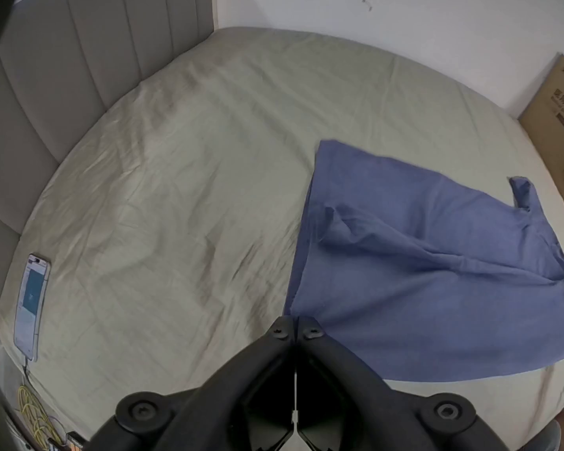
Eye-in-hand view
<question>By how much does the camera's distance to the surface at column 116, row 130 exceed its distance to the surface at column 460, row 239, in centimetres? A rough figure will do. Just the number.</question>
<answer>7</answer>
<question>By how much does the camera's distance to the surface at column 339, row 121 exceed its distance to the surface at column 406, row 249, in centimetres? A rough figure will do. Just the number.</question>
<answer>11</answer>
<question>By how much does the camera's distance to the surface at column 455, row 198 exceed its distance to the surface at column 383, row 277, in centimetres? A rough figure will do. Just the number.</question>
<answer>6</answer>
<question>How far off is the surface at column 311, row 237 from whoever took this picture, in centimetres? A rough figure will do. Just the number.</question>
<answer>24</answer>
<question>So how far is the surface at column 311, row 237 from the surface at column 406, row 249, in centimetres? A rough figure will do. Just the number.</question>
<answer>11</answer>
